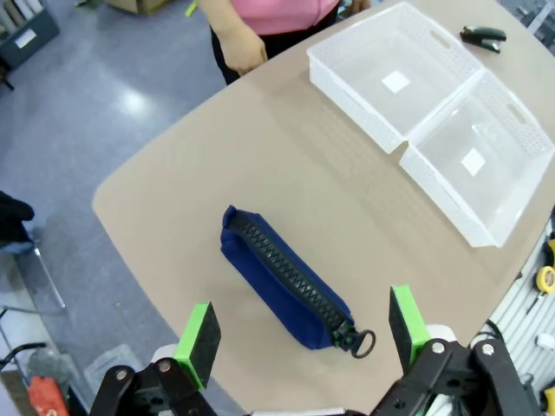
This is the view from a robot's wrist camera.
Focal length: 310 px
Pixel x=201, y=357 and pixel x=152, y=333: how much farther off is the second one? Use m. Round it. about 1.1 metres
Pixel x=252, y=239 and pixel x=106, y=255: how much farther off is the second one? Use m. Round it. about 1.0 metres
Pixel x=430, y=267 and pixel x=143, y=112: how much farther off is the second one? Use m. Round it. about 1.1 metres
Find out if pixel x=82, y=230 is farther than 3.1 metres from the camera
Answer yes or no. no
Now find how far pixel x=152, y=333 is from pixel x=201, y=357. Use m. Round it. about 1.3 metres
